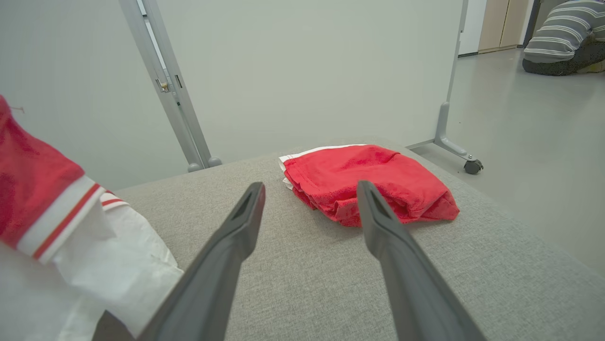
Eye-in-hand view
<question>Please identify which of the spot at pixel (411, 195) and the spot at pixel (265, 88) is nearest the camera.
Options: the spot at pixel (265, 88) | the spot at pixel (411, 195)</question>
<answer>the spot at pixel (411, 195)</answer>
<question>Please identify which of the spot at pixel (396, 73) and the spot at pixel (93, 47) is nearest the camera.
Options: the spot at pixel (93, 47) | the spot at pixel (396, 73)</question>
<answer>the spot at pixel (93, 47)</answer>
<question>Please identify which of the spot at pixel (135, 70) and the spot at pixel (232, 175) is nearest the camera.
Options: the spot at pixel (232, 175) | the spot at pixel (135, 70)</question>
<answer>the spot at pixel (232, 175)</answer>
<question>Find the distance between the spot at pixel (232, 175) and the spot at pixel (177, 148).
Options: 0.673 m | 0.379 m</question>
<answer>0.379 m</answer>
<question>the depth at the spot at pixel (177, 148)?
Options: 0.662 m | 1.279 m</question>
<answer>0.662 m</answer>
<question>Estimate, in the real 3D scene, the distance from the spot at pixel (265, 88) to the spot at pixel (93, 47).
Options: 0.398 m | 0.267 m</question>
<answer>0.398 m</answer>
